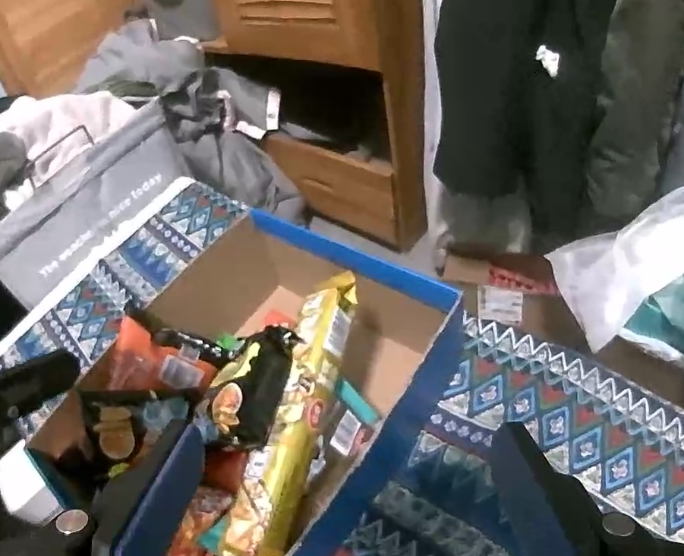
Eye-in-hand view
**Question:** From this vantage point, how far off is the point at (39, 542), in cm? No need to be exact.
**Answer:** About 7 cm from the camera.

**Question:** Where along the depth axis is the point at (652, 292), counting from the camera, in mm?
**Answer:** Its depth is about 411 mm.

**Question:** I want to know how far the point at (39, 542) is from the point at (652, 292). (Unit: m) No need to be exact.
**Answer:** Straight line: 0.52 m.

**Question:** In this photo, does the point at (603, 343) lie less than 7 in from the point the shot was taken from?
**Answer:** No.

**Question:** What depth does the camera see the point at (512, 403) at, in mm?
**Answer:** It's roughly 362 mm from the lens.

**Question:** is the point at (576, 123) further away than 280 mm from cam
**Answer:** Yes.

